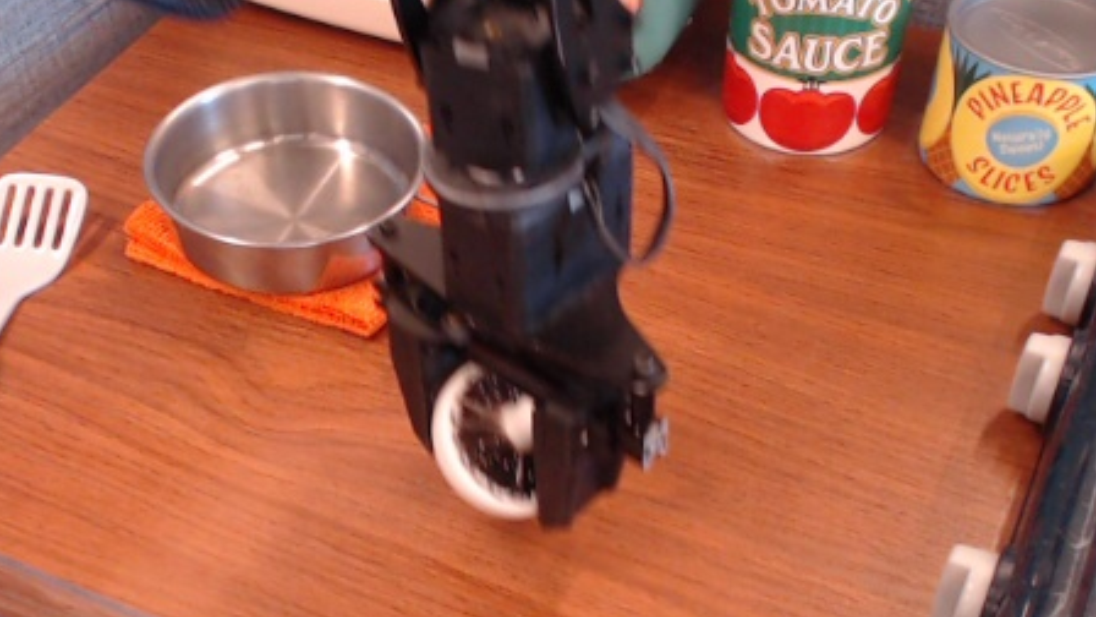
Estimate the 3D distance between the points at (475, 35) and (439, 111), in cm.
2.2
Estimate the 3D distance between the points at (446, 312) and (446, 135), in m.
0.07
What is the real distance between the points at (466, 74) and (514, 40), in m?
0.01
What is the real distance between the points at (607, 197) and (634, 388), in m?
0.05
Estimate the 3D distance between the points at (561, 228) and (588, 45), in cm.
5.5
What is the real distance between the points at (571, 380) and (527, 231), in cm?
4.9
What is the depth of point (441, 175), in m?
0.35
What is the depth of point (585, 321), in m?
0.38
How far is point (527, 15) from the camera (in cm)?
34.0
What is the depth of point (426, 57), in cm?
33.9
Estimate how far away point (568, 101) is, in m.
0.34
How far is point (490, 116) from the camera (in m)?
0.34
